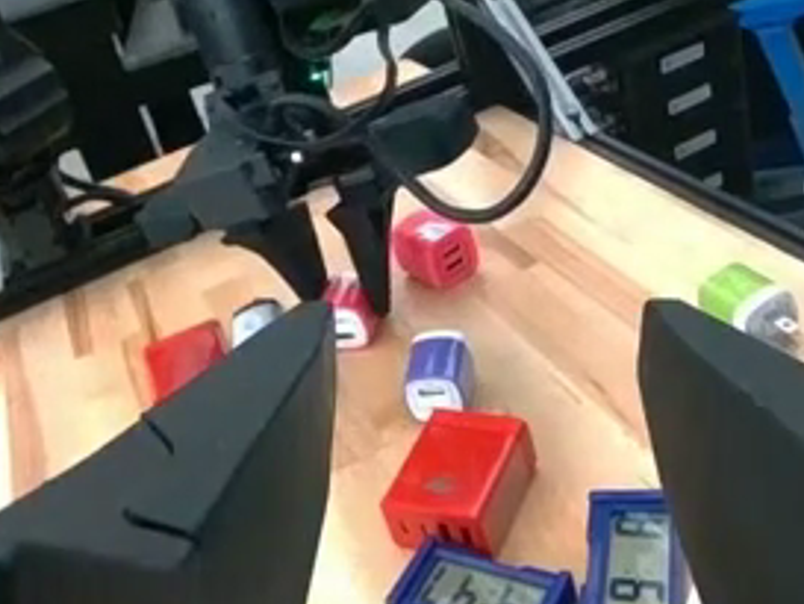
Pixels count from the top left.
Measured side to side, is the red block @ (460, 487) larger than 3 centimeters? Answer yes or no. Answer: yes
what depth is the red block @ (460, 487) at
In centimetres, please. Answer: 37.7 centimeters
